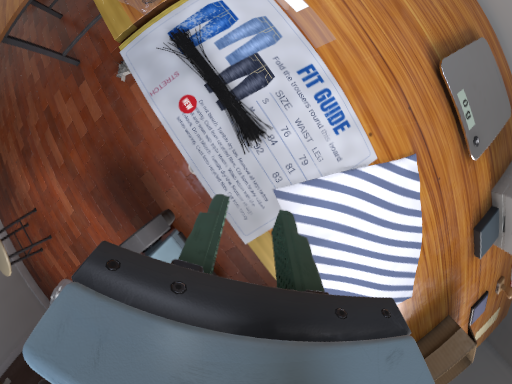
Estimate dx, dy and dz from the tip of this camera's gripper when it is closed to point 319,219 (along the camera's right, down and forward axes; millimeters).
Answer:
(80, 17, 103)

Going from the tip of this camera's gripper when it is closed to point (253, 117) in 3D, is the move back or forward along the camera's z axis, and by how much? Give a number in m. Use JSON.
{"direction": "forward", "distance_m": 0.076}

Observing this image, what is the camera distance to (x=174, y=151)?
96.9 centimetres

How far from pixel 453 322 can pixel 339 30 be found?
2.046ft

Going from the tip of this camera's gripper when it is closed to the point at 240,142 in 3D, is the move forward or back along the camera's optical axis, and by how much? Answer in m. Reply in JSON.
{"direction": "forward", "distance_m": 0.080}

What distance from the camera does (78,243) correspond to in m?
1.081

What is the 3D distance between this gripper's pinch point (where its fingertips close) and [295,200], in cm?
10.7

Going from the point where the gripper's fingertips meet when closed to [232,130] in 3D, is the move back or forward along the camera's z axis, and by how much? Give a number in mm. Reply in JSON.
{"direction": "forward", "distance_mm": 78}

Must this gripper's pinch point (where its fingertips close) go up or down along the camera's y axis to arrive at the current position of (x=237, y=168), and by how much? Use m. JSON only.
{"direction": "up", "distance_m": 0.042}

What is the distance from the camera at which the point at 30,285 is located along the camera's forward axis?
1.114m

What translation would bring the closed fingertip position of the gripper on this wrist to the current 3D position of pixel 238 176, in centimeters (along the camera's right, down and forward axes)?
(-1.6, -3.3, 8.9)

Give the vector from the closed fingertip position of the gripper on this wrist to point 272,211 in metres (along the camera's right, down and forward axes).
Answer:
(0.022, 0.007, 0.099)

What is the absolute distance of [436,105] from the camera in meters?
0.222

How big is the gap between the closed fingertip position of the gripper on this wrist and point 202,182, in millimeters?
110

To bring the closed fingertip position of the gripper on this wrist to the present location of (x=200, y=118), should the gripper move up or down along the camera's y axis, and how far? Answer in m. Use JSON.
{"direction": "up", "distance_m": 0.097}

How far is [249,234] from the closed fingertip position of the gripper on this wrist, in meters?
0.110

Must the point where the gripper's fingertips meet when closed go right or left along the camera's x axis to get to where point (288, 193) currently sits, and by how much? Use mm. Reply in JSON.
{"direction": "right", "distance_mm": 40}

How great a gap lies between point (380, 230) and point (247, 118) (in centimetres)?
22.3

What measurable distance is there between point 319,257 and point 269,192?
0.110 meters

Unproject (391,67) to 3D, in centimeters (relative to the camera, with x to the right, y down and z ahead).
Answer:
(17.6, -16.1, 21.3)
